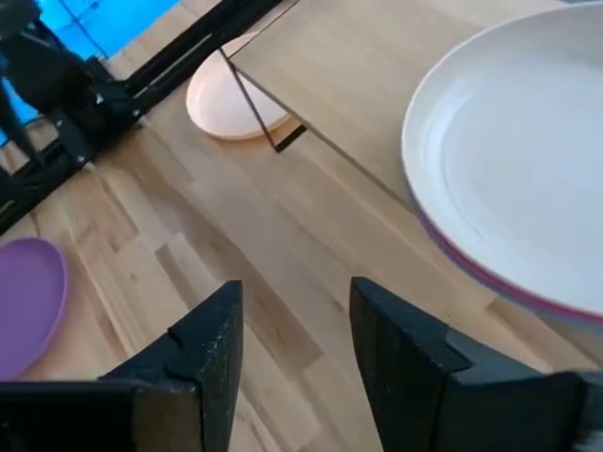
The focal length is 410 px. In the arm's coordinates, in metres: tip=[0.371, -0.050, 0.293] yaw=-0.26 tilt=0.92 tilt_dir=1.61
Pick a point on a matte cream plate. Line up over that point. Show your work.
Matte cream plate: pixel (529, 129)
Where the gripper would land: (394, 404)
Error right in the picture ≈ 0.114 m
Error up in the picture ≈ 0.135 m
Picture right, in the arm's axes = (cos(yaw), sin(yaw)) = (cos(-0.26), sin(-0.26)) = (0.966, -0.257)
Picture up, in the arm's axes = (-sin(yaw), cos(yaw)) = (0.257, 0.966)
Move = error right × picture right + error up × picture up = 0.114 × (0.966, -0.257) + 0.135 × (0.257, 0.966) = (0.145, 0.101) m
Target = tip + move = (0.371, -0.050) + (0.145, 0.101) = (0.516, 0.051) m
Length of the move = √(0.145² + 0.101²) = 0.177 m
Lined up already (within 0.02 m)? 0.177 ≥ 0.02, so no
